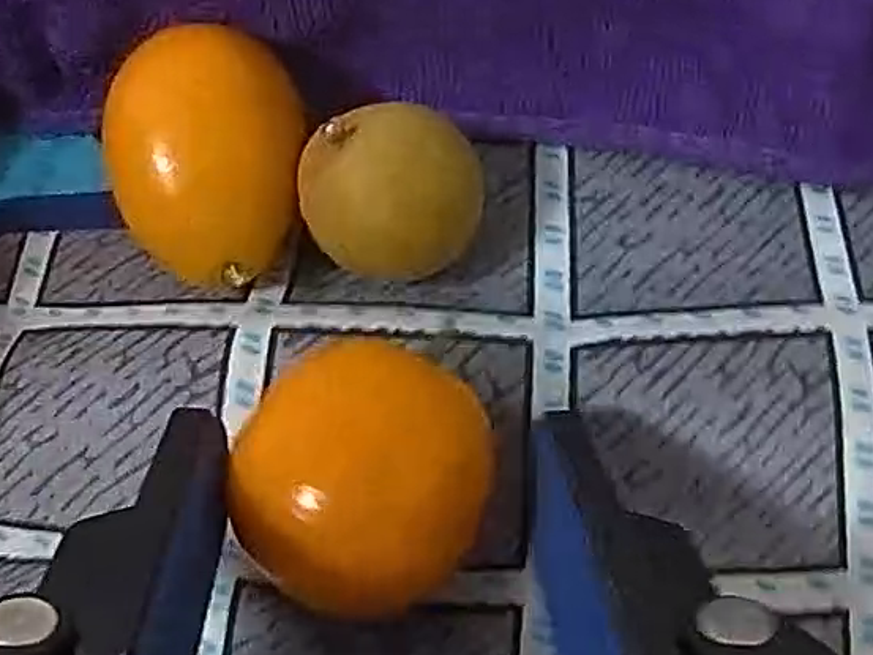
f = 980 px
To fit around the oval orange fruit seen at (359, 480), the fingers should spread 0.029 m.
